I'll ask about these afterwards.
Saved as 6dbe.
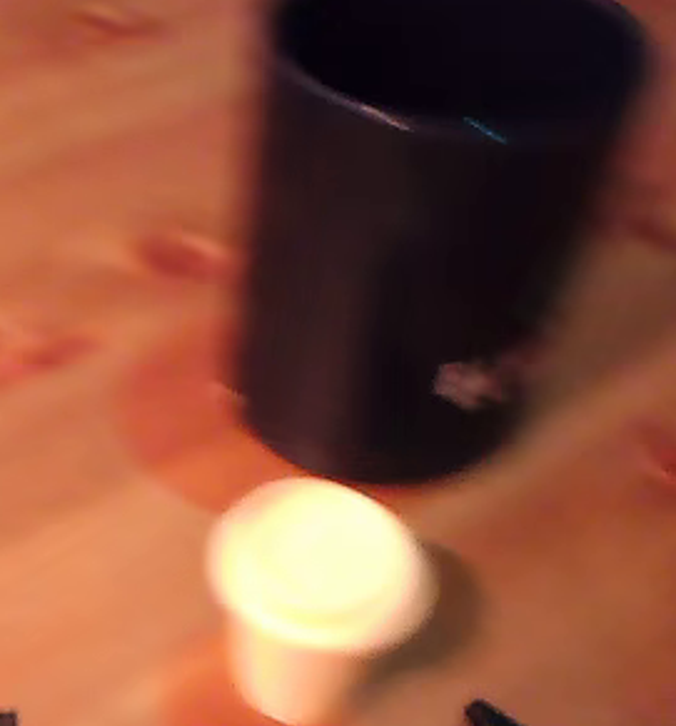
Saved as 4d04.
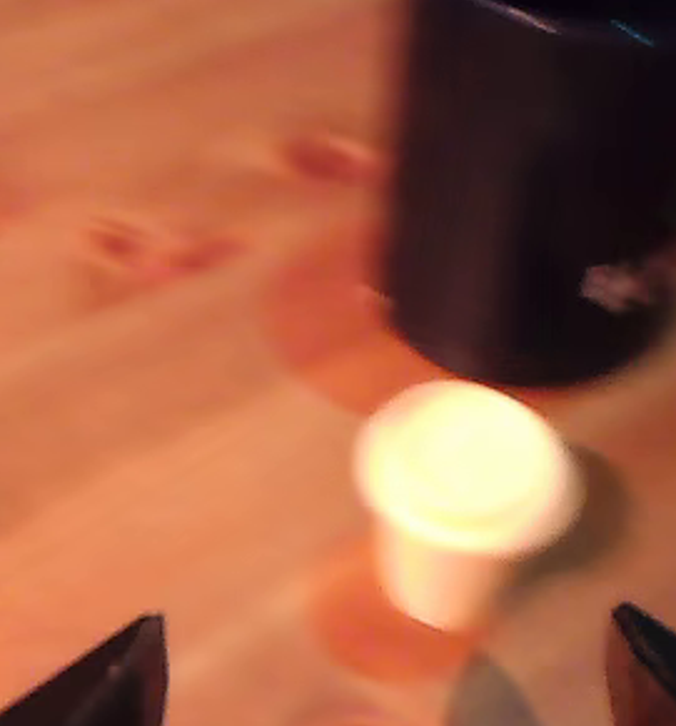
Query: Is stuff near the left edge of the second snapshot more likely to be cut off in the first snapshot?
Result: yes
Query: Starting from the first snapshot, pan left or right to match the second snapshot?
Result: left
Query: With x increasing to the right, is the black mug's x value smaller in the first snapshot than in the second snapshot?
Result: yes
